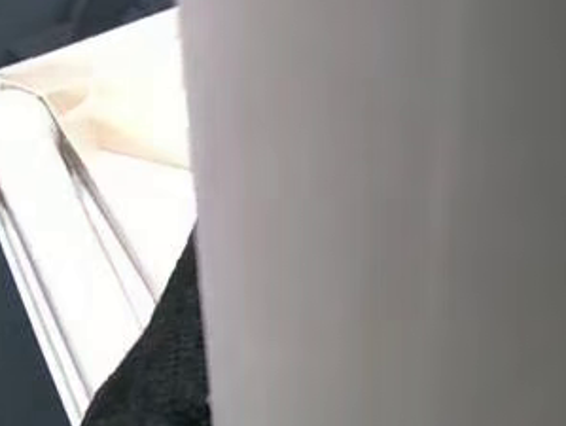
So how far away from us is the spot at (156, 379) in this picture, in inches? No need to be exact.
Depth: 3 in.
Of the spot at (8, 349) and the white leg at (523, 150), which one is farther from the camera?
The spot at (8, 349) is further away.
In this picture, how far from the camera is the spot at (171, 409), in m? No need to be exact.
Maybe 0.07 m.
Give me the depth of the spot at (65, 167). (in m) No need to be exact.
0.41 m or so.
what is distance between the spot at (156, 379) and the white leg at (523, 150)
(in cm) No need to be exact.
~4 cm
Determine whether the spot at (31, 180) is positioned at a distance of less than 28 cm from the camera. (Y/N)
N
